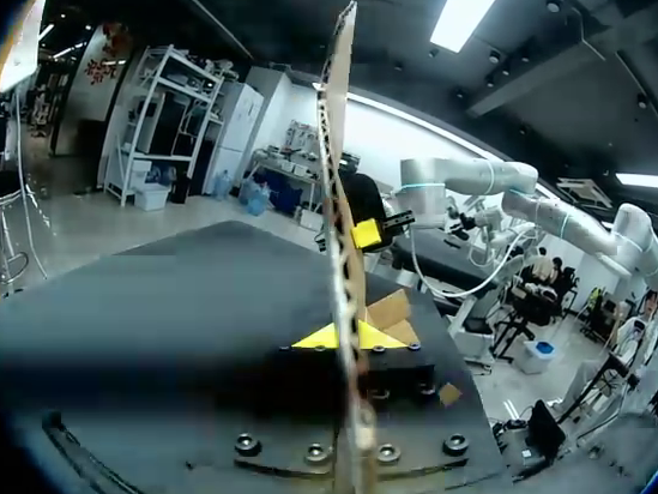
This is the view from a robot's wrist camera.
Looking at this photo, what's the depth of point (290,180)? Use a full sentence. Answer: Measured from the camera, point (290,180) is 450.6 centimeters away.
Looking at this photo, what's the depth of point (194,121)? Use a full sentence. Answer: Measured from the camera, point (194,121) is 298.1 centimeters away.
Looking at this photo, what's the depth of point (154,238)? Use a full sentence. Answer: Measured from the camera, point (154,238) is 187.1 centimeters away.
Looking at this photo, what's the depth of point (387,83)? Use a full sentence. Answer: Measured from the camera, point (387,83) is 392.6 centimeters away.
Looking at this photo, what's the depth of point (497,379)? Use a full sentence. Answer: Measured from the camera, point (497,379) is 154.5 centimeters away.
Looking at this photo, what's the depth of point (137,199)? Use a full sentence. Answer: Measured from the camera, point (137,199) is 222.9 centimeters away.
